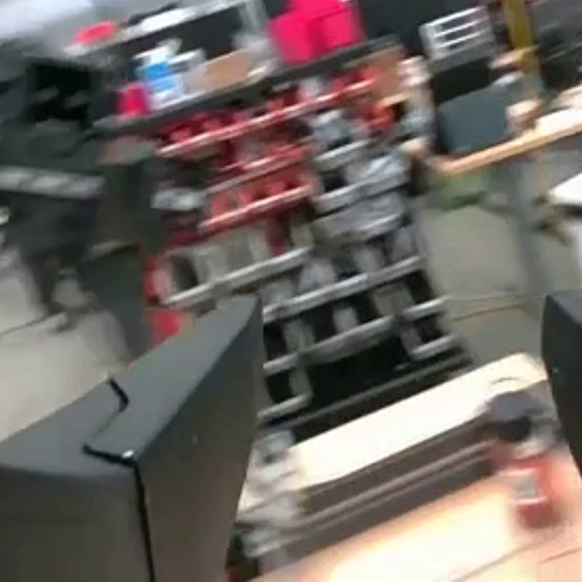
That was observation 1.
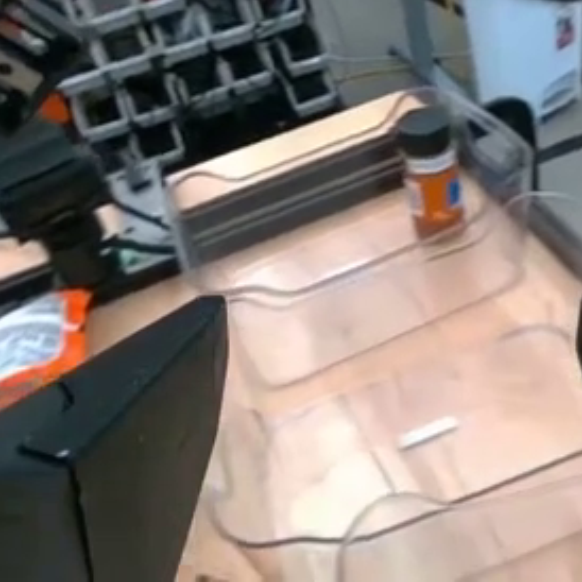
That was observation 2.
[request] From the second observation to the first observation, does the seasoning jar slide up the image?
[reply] no
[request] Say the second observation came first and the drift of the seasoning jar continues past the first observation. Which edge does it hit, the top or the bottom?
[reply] the bottom
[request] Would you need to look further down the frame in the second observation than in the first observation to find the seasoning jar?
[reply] no
